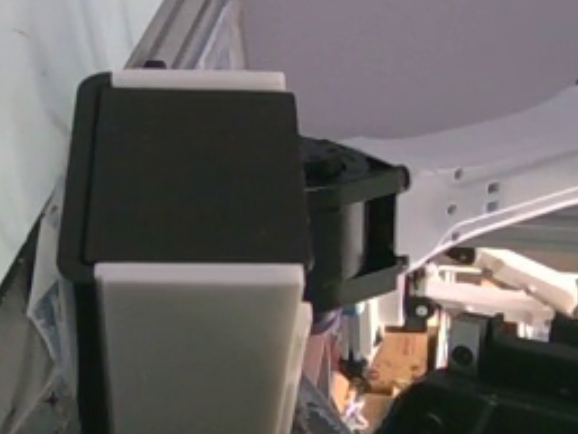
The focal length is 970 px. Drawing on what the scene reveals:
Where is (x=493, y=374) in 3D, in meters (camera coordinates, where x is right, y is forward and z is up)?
(0.056, 0.274, -0.044)

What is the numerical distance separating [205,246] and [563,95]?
0.538 meters

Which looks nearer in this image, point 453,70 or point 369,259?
point 369,259

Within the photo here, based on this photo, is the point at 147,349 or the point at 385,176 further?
the point at 385,176

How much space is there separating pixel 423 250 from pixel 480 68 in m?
0.325

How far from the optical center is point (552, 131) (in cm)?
56.0

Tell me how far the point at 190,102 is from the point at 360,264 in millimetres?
385

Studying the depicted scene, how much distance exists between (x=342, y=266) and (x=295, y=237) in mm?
383

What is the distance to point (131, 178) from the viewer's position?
0.092 m

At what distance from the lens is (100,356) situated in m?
0.093

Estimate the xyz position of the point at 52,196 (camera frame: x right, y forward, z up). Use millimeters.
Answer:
(-115, 462, 10)

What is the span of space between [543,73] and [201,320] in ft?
2.400

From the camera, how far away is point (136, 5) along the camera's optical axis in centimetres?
56.3

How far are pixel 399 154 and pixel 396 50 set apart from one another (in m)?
0.305

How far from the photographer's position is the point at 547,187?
0.544 metres

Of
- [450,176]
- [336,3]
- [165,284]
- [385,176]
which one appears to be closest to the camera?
[165,284]

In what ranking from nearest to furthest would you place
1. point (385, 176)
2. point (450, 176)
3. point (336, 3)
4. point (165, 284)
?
point (165, 284) → point (385, 176) → point (450, 176) → point (336, 3)

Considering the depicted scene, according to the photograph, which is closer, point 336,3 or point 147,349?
point 147,349

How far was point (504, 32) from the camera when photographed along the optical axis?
0.765m

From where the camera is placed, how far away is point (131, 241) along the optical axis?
8.8cm

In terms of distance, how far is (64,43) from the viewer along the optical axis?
46.7 centimetres

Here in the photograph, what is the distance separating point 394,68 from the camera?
2.622ft

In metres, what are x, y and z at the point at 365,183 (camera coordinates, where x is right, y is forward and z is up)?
(0.035, 0.466, 0.016)
